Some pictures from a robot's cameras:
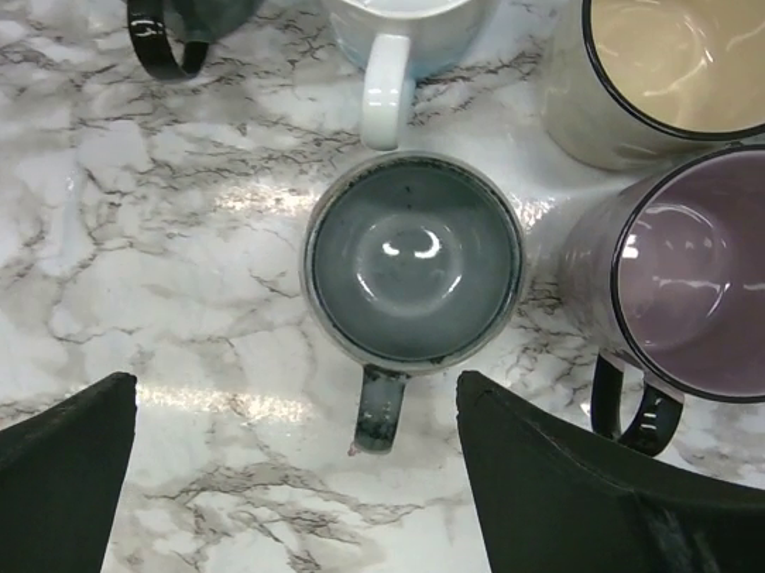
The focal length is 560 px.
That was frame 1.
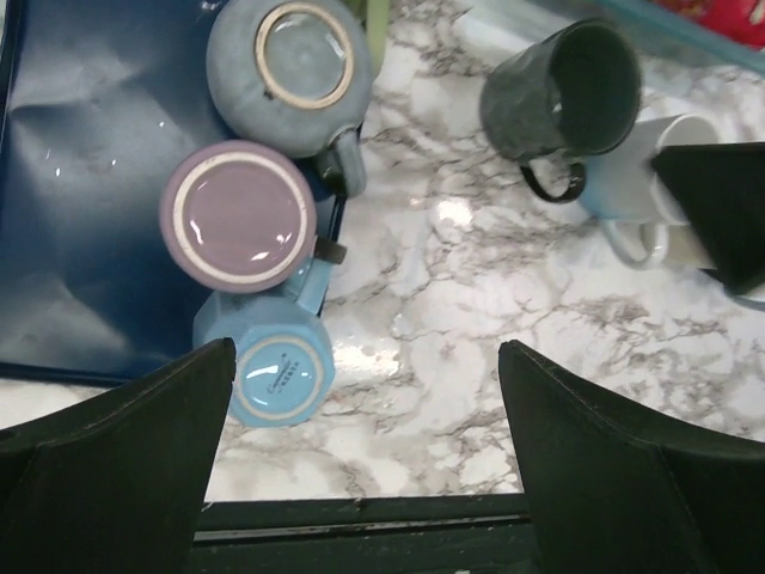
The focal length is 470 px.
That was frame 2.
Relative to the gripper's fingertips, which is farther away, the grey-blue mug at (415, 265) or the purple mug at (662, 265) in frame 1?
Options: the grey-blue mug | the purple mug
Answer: the purple mug
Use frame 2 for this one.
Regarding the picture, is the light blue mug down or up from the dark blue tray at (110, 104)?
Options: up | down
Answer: down
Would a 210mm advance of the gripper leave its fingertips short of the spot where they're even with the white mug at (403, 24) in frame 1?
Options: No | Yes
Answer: No
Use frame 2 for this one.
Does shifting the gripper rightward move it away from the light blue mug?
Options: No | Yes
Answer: Yes
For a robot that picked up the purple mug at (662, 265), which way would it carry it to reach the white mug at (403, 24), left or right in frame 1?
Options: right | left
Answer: left
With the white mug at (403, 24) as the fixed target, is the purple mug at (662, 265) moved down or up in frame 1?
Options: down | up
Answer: up
